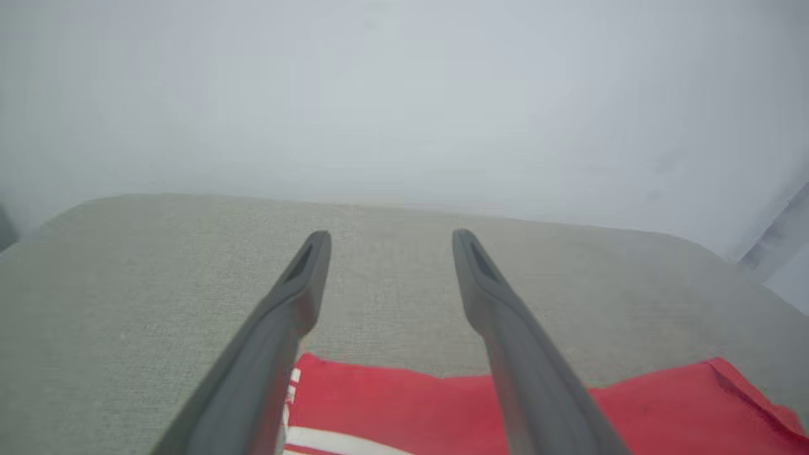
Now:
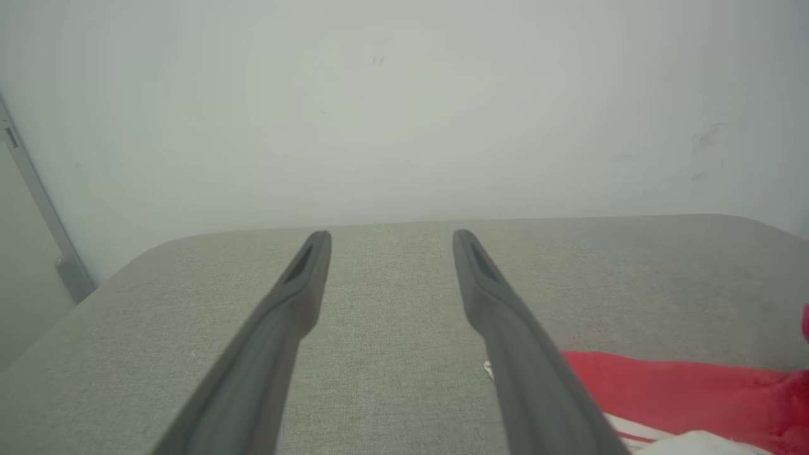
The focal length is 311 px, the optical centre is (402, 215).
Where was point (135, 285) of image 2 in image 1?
[59, 246]
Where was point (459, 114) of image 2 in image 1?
[444, 100]
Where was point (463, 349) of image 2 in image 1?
[427, 353]
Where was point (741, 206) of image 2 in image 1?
[687, 228]
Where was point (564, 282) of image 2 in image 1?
[530, 288]
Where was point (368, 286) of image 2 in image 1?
[331, 274]
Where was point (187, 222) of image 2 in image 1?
[129, 176]
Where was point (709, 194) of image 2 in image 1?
[662, 213]
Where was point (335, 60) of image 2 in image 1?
[319, 19]
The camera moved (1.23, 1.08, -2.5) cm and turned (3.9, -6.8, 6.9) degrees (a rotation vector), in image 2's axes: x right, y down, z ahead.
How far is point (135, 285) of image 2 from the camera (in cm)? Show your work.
Same point in image 1: (59, 246)
Lens distortion: too large to triangulate
Estimated depth ≈ 38.5 cm
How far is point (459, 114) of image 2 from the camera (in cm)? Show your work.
Same point in image 1: (444, 100)
Lens distortion: small
Corrected for the turn = (444, 100) rotated by (-3.9, 6.8, -6.9) degrees = (468, 115)
Disparity in x = 468 - 459 = 9 px, too small to triangulate
Estimated depth ≈ 61.6 cm
